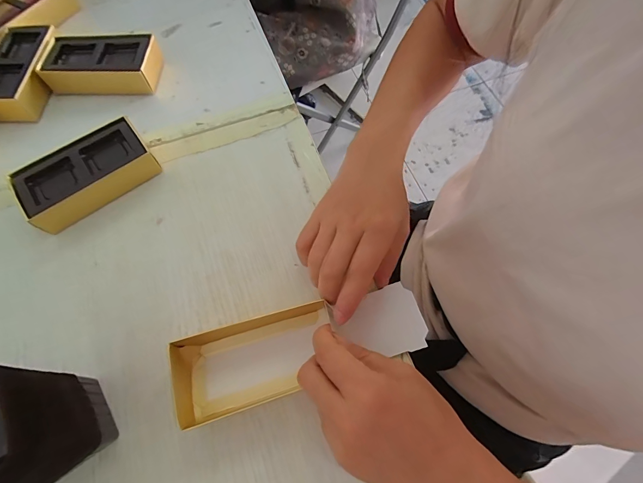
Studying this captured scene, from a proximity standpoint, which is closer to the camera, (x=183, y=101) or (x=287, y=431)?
(x=287, y=431)

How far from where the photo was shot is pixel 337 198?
0.850ft

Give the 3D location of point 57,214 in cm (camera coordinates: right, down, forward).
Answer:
(-23.1, -2.4, 27.5)

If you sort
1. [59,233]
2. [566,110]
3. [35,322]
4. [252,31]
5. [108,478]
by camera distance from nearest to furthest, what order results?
[566,110] < [108,478] < [35,322] < [59,233] < [252,31]

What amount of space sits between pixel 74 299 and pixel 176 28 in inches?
13.57

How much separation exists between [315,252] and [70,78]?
334 millimetres

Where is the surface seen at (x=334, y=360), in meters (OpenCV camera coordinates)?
(0.007, 0.072, 0.203)

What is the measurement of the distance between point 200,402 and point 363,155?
0.739 feet

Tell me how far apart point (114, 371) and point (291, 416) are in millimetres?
140

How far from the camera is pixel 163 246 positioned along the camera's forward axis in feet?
0.941

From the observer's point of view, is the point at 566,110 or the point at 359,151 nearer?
the point at 566,110

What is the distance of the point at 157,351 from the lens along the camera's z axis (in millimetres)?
251

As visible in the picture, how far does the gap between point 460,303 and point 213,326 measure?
0.220 m

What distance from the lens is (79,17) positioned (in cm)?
41.5

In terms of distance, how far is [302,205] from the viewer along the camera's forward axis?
0.306m

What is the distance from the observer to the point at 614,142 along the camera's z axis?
0.179m

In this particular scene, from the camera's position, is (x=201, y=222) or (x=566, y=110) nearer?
(x=566, y=110)

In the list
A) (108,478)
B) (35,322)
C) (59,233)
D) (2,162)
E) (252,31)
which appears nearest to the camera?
(108,478)

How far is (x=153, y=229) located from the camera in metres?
0.294

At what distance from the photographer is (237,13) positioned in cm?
41.1

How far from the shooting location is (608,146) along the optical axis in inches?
7.15

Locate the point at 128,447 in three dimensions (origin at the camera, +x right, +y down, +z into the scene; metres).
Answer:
(-0.138, 0.146, 0.227)

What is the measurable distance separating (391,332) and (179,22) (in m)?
0.441
